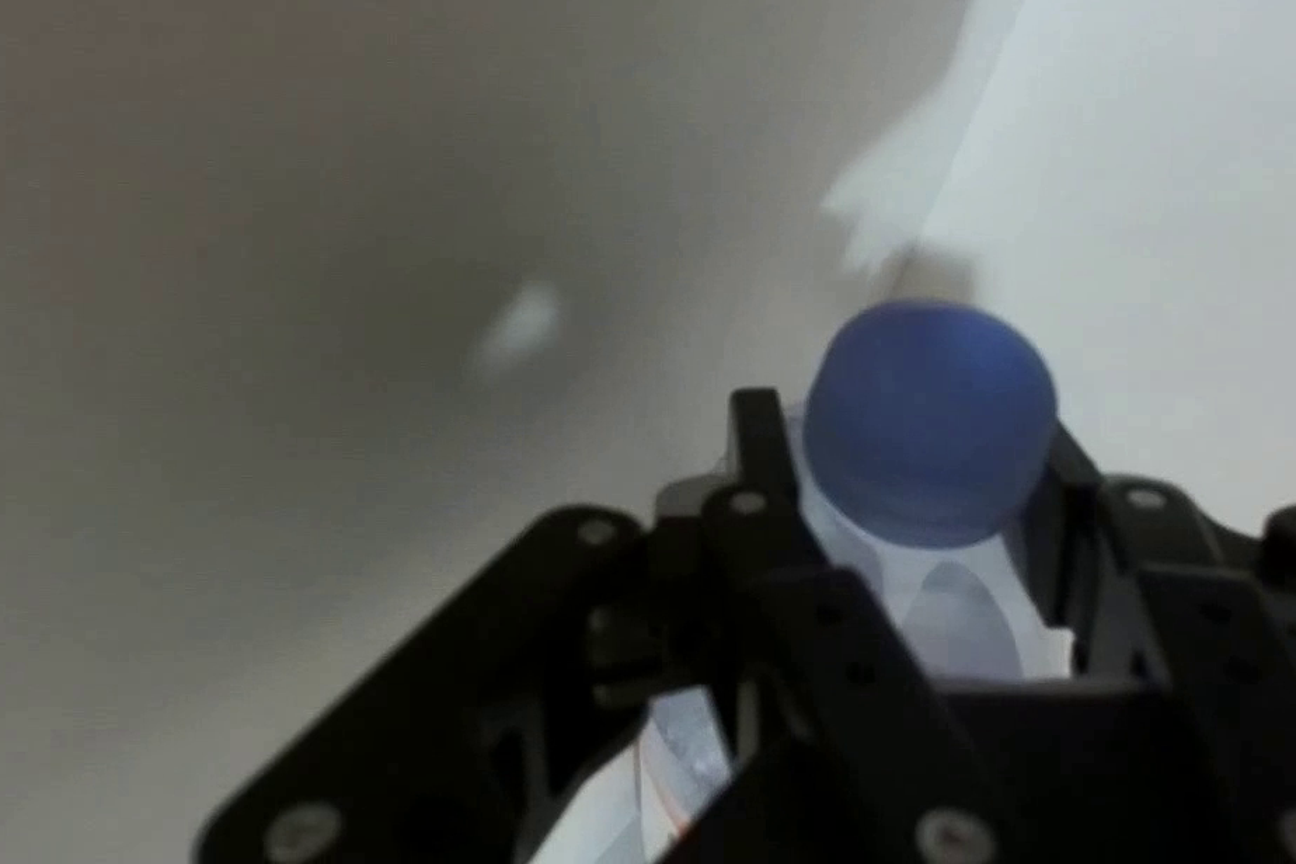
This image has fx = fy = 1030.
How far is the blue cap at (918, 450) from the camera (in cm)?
15.4
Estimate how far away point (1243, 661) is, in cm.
9.1
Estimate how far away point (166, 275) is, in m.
0.084
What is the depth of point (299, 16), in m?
0.084
